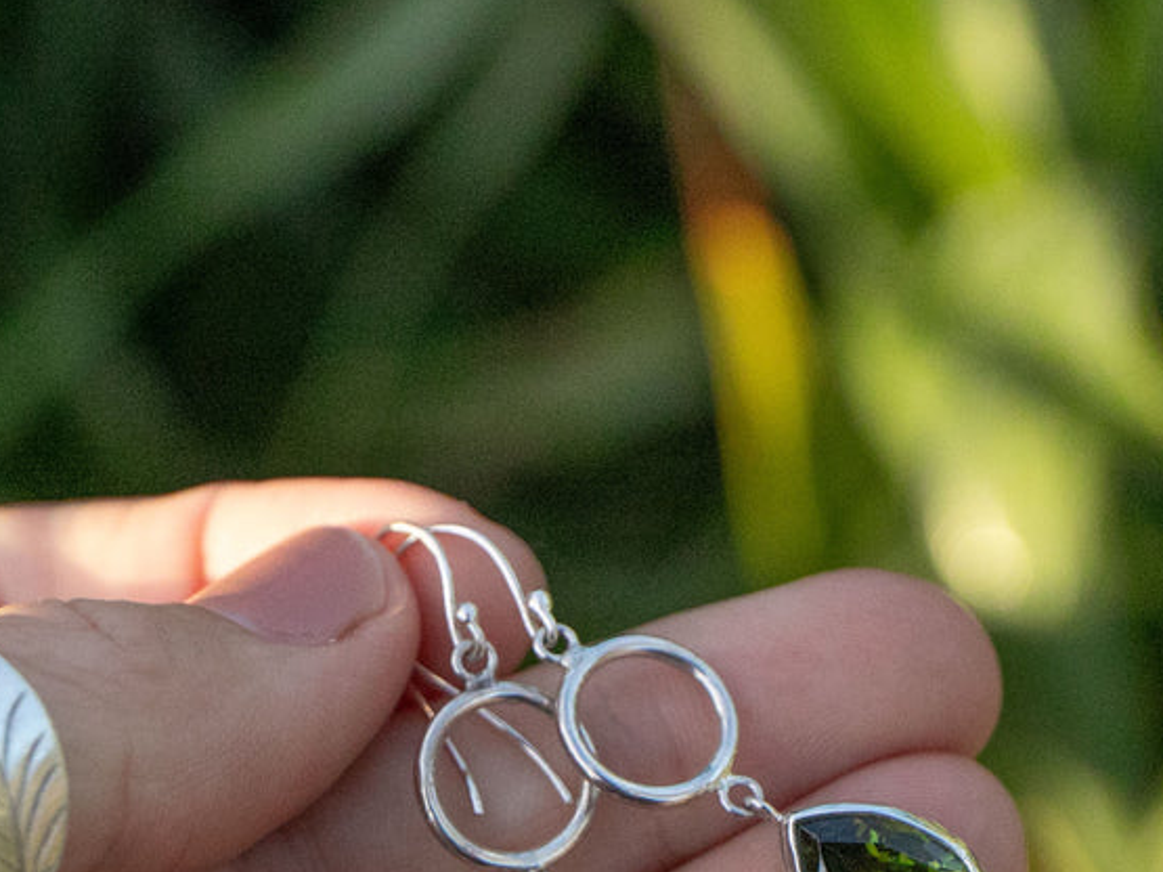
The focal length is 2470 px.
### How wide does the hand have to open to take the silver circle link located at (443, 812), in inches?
0.5 in.

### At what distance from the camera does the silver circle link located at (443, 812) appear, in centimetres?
17.4 cm.

